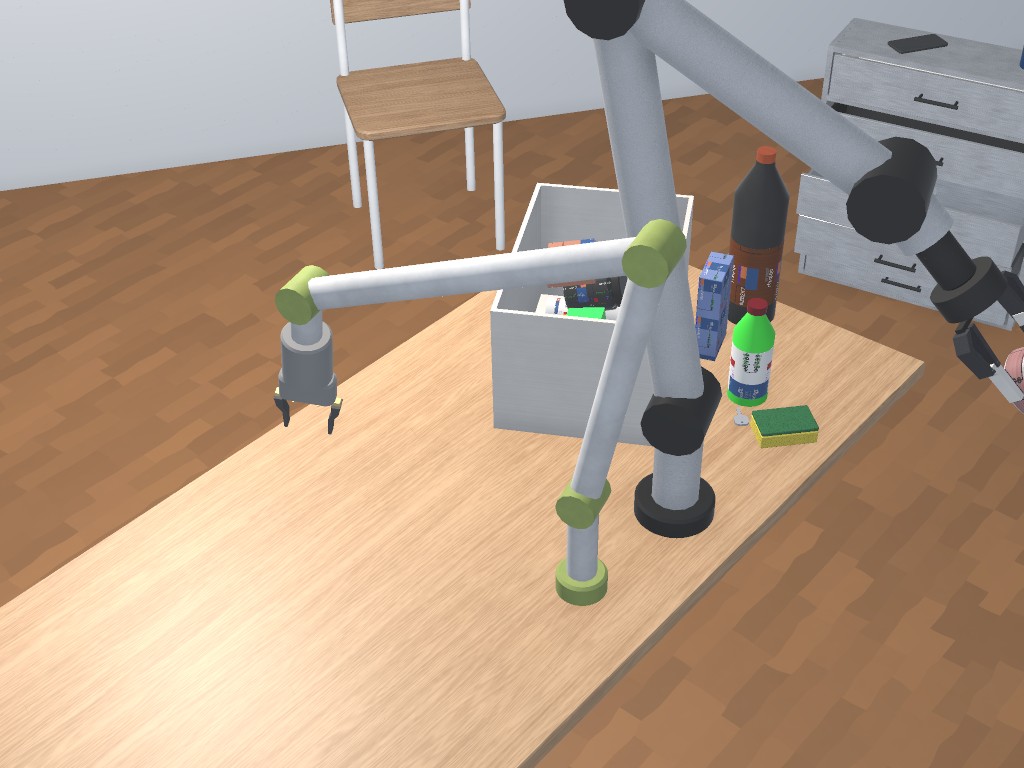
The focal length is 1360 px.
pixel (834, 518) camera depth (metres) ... 3.22
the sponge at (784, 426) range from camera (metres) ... 2.04
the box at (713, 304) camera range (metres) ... 2.16
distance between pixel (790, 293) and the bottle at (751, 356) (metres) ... 1.96
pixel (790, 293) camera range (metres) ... 3.97
